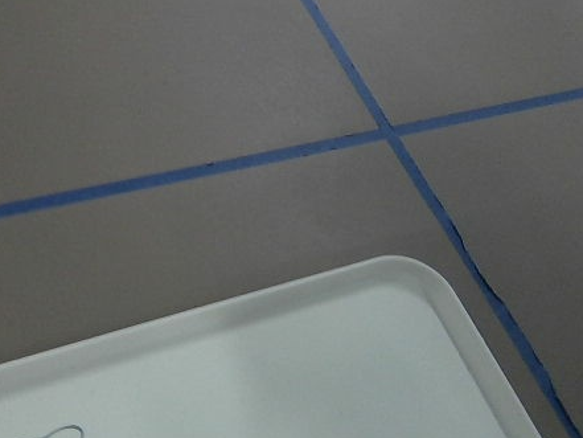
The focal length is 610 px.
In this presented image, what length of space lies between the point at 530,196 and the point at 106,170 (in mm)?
287

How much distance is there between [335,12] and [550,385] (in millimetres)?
322

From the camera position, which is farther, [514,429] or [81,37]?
[81,37]

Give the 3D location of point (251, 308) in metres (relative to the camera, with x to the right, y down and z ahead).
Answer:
(-0.022, 0.050, 0.337)

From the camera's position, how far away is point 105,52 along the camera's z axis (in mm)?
429

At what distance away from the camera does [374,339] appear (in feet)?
1.139

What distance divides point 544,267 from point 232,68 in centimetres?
25.2

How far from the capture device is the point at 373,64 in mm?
482

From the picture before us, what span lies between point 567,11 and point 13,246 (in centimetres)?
51.6

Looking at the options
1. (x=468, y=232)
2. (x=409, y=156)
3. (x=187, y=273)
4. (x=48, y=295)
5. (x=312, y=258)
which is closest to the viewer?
(x=48, y=295)

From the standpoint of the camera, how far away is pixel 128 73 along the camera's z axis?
422mm

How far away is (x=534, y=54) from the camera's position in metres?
0.534

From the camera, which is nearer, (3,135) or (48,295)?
(48,295)

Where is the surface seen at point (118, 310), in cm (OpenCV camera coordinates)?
(-9.3, 4.9, 32.4)

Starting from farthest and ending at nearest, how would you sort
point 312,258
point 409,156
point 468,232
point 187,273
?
point 409,156
point 468,232
point 312,258
point 187,273

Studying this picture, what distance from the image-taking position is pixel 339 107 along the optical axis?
0.448 metres

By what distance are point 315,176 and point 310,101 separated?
6.8 centimetres

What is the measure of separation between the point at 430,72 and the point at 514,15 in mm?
128

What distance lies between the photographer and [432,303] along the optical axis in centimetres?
36.7

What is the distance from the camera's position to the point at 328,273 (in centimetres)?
35.5

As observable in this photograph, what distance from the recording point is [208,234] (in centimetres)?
36.3

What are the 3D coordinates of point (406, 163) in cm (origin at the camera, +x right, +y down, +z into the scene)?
(7.9, -3.8, 43.2)

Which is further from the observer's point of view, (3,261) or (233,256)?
(233,256)
